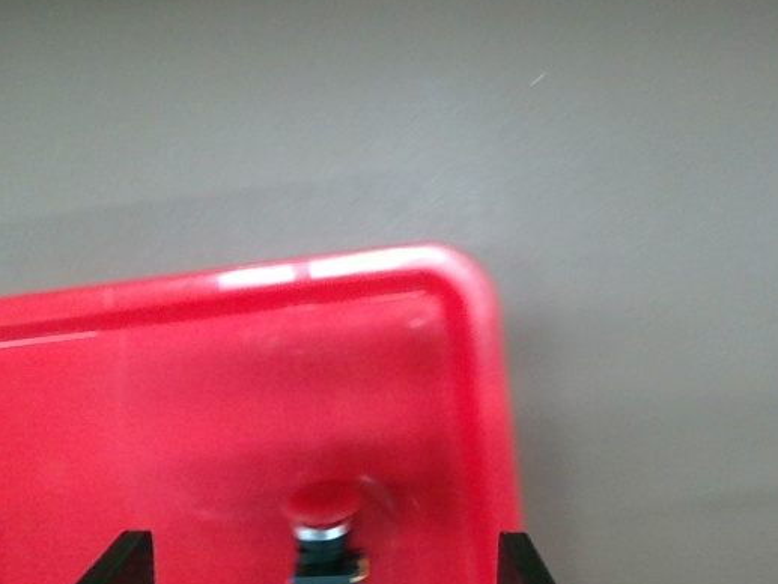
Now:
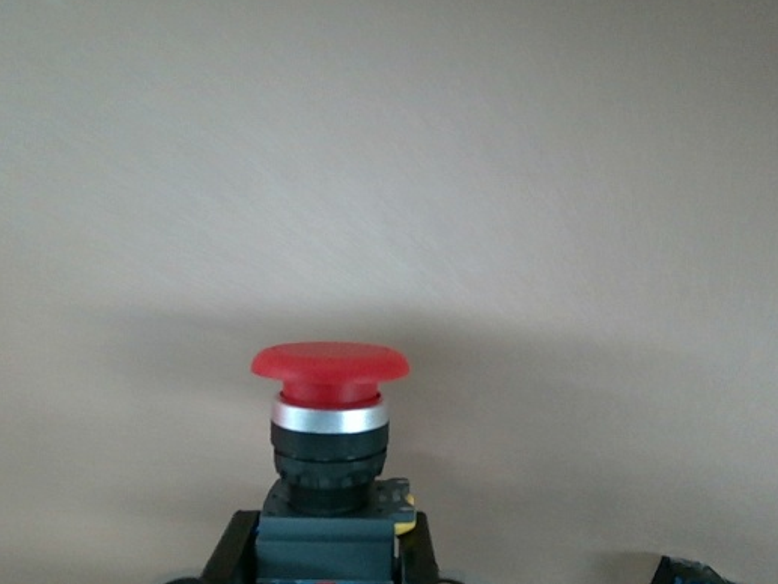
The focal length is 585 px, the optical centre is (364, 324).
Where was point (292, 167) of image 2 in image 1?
[729, 135]
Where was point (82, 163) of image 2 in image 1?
[587, 177]
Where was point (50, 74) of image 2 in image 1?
[550, 124]
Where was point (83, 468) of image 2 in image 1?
[642, 385]
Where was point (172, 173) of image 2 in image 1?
[650, 164]
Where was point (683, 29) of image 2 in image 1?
out of view
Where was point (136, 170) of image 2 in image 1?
[625, 170]
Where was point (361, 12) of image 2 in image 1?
[748, 16]
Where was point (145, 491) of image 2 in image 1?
[688, 386]
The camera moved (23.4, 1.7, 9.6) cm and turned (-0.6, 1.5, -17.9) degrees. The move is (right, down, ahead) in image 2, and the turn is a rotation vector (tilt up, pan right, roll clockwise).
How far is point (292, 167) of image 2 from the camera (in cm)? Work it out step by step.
Match in image 1: (729, 135)
Lens distortion: small
Corrected for the turn = (729, 135) rotated by (0.6, -1.5, 17.9) degrees = (750, 249)
Shift in x = 750 - 292 = 458 px
Pixels from centre = 750 - 364 = 386 px
Depth = (focal length * move right - pixels from centre * move ahead) / shift = (585 * 23.4 - 386 * 9.6) / 458 = (13689 - 3705.6) / 458 = 9983.4 / 458 = 21.8 cm
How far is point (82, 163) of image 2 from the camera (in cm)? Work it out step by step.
Match in image 1: (587, 177)
Lens distortion: small
Corrected for the turn = (587, 177) rotated by (0.6, -1.5, 17.9) degrees = (605, 245)
Shift in x = 605 - 82 = 523 px
Pixels from centre = 605 - 364 = 241 px
Depth = (focal length * move right - pixels from centre * move ahead) / shift = (585 * 23.4 - 241 * 9.6) / 523 = (13689 - 2313.6) / 523 = 11375.4 / 523 = 21.8 cm
